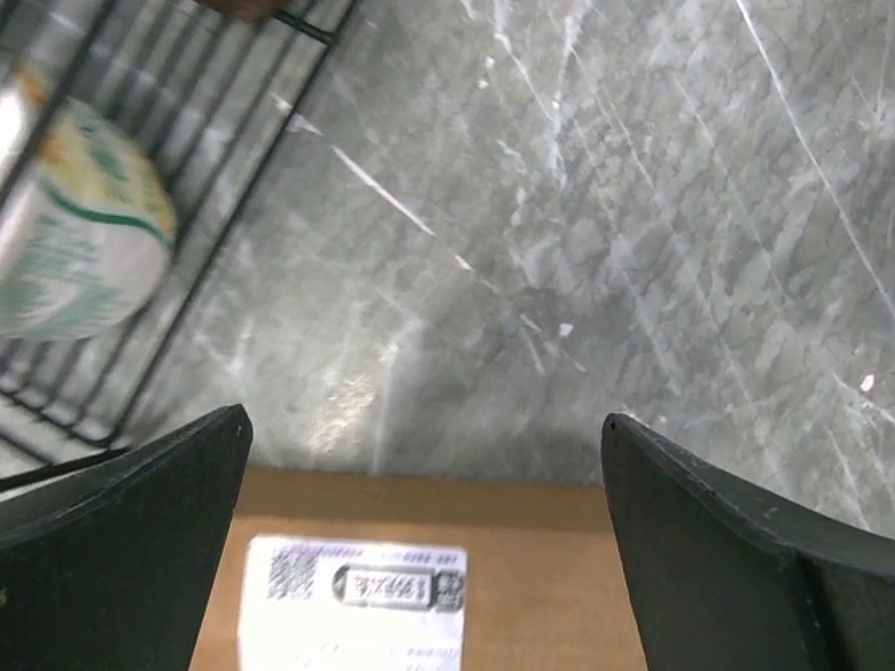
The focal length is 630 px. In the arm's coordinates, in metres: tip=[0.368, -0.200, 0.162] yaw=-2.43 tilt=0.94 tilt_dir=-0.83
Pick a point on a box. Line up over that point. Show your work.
Box: at (554, 658)
Going straight down, the gripper lands at: (445, 406)
Error right in the picture: about 0.042 m
Error up in the picture: about -0.082 m
Picture right, in the arm's axes = (cos(yaw), sin(yaw)) = (cos(-2.43), sin(-2.43)) = (-0.757, -0.653)
Picture up, in the arm's axes = (-sin(yaw), cos(yaw)) = (0.653, -0.757)
Move = error right * picture right + error up * picture up = 0.042 * (-0.757, -0.653) + (-0.082) * (0.653, -0.757) = (-0.085, 0.035) m
Goal = tip + move = (0.368, -0.200) + (-0.085, 0.035) = (0.283, -0.165) m
Distance to move = sqrt((-0.085)^2 + 0.035^2) = 0.092 m
Lined up before the move (within 0.02 m)? 0.092 >= 0.02, so no
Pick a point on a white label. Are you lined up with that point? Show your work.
White label: at (350, 626)
Going straight down, the gripper lands at: (445, 406)
Error right in the picture: about -0.028 m
Error up in the picture: about -0.074 m
Picture right, in the arm's axes = (cos(yaw), sin(yaw)) = (cos(-2.43), sin(-2.43)) = (-0.757, -0.653)
Picture up, in the arm's axes = (-sin(yaw), cos(yaw)) = (0.653, -0.757)
Move = error right * picture right + error up * picture up = -0.028 * (-0.757, -0.653) + (-0.074) * (0.653, -0.757) = (-0.027, 0.074) m
Goal = tip + move = (0.368, -0.200) + (-0.027, 0.074) = (0.341, -0.126) m
Distance to move = sqrt((-0.027)^2 + 0.074^2) = 0.079 m
Lined up (within 0.02 m)? 0.079 >= 0.02, so no
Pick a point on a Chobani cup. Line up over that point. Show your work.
Chobani cup: at (74, 256)
Going straight down, the gripper lands at: (445, 406)
Error right in the picture: about -0.125 m
Error up in the picture: about 0.052 m
Picture right, in the arm's axes = (cos(yaw), sin(yaw)) = (cos(-2.43), sin(-2.43)) = (-0.757, -0.653)
Picture up, in the arm's axes = (-sin(yaw), cos(yaw)) = (0.653, -0.757)
Move = error right * picture right + error up * picture up = -0.125 * (-0.757, -0.653) + 0.052 * (0.653, -0.757) = (0.129, 0.042) m
Goal = tip + move = (0.368, -0.200) + (0.129, 0.042) = (0.497, -0.158) m
Distance to move = sqrt(0.129^2 + 0.042^2) = 0.136 m
Lined up before the move (within 0.02 m)? 0.136 >= 0.02, so no
